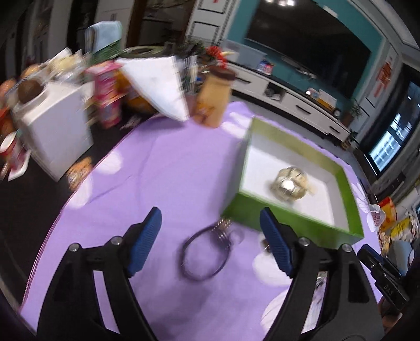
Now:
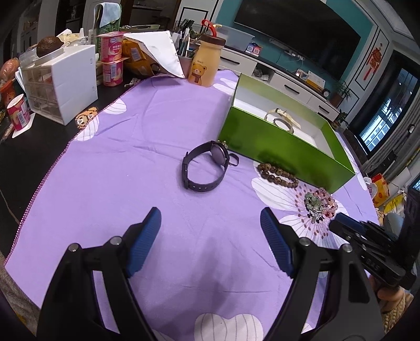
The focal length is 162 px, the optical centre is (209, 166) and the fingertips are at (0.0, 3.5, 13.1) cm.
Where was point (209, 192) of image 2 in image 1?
[207, 280]
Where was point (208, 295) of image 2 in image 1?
out of view
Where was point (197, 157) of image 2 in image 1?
[197, 238]
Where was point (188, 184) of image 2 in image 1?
[186, 274]
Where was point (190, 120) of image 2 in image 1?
[192, 184]
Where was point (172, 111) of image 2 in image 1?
[172, 171]
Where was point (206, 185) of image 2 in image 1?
[204, 276]
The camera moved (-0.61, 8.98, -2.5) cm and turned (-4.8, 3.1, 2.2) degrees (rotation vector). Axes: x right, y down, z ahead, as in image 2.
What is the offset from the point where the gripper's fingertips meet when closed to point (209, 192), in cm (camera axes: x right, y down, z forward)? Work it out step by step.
Match in image 1: (207, 280)
Lens distortion: too large to triangulate
Estimated depth ≈ 19.8 cm
Right of the camera = (x − centre x) × depth / focal length = (209 − 209) × 19.8 / 162 = 0.0 cm
Down from the camera = (y − centre y) × depth / focal length = (192 − 166) × 19.8 / 162 = 3.2 cm
From the fingertips = (right, down, depth) − fingertips = (0.0, 3.2, 19.8) − (0.0, 3.5, 13.1) = (0.0, -0.3, 6.7) cm
If I closed now, would that point be between the fingertips? no
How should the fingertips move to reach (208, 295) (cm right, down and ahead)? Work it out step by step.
Match in image 1: out of view, so can't triangulate
Estimated depth ≈ 12.2 cm
Right of the camera ≈ -0.1 cm
Down from the camera ≈ 12.8 cm
From the fingertips = (right, down, depth) − fingertips = (-0.1, 12.8, 12.2) − (0.0, 3.5, 13.1) = (-0.1, 9.3, -0.9) cm
If I closed now, would that point be between the fingertips? no
